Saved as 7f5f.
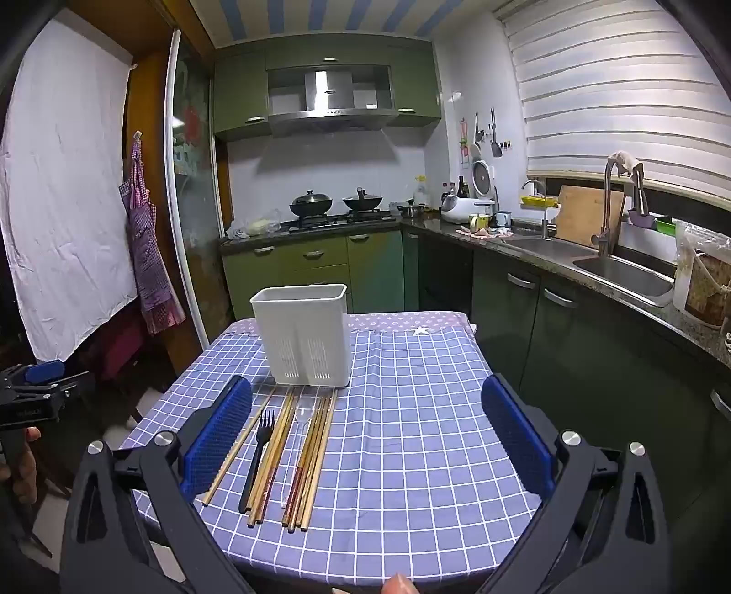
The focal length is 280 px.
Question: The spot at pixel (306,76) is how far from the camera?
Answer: Roughly 1.621 m.

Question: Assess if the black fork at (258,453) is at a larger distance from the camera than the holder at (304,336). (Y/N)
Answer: N.

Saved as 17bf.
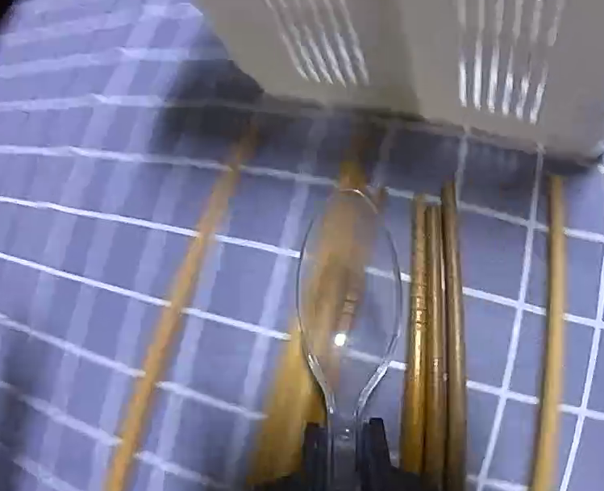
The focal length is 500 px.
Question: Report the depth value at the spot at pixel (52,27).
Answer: Roughly 0.290 m.

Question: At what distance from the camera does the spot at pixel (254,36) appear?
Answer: Roughly 0.155 m.

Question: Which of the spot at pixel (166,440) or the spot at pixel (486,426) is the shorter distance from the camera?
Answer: The spot at pixel (486,426).

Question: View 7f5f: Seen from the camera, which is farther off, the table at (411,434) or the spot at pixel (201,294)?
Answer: The spot at pixel (201,294).

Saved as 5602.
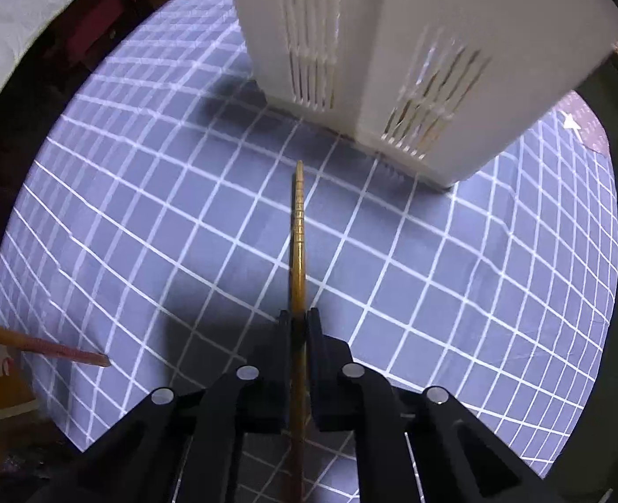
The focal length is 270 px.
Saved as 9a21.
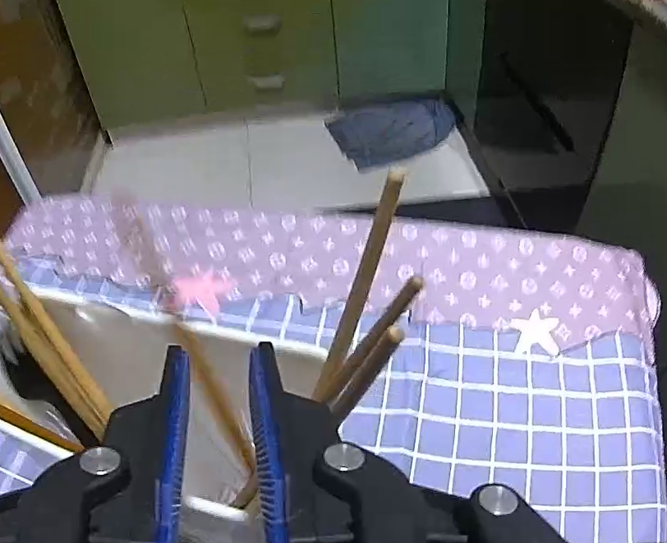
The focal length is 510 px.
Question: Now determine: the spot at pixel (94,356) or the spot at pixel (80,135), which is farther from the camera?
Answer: The spot at pixel (80,135).

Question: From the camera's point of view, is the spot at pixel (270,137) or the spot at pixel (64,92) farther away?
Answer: The spot at pixel (270,137).

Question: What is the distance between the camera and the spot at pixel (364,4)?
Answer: Roughly 1.475 m.

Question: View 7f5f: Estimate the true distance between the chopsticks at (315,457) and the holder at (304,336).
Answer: Roughly 0.179 m.

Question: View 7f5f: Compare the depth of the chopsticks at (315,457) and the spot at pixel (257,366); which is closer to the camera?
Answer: The chopsticks at (315,457).

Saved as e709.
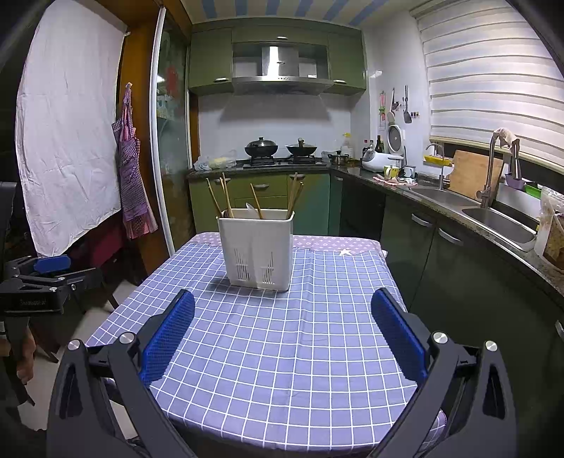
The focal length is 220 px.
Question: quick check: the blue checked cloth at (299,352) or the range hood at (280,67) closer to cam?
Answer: The blue checked cloth.

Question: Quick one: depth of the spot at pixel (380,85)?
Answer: Roughly 1.611 m.

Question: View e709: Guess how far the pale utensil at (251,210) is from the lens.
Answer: Roughly 0.444 m.

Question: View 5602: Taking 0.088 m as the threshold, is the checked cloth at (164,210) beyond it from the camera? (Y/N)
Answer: Y.

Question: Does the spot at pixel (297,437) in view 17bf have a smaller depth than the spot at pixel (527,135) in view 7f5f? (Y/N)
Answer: Y.

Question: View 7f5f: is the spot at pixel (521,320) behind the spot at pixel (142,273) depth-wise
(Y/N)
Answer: N.

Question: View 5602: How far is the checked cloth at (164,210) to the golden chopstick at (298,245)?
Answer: Roughly 0.086 m.

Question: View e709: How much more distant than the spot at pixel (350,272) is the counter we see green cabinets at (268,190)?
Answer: Roughly 1.401 m.

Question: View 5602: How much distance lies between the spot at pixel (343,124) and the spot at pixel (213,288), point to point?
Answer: Roughly 0.115 m.

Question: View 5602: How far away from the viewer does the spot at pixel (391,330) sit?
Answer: Roughly 0.135 m.

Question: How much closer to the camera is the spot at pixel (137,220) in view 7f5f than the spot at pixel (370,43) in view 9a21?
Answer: 0.631 m.

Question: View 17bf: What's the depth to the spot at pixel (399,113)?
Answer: Roughly 0.176 m.

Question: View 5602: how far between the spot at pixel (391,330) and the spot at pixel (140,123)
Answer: Roughly 0.222 m.

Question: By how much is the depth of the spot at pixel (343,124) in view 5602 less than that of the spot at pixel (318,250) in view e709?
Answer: 0.463 m.

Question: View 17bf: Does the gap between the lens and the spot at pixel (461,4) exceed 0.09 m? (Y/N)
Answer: Y.

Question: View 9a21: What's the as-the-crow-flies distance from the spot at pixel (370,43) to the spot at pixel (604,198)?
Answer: Roughly 1.002 m.

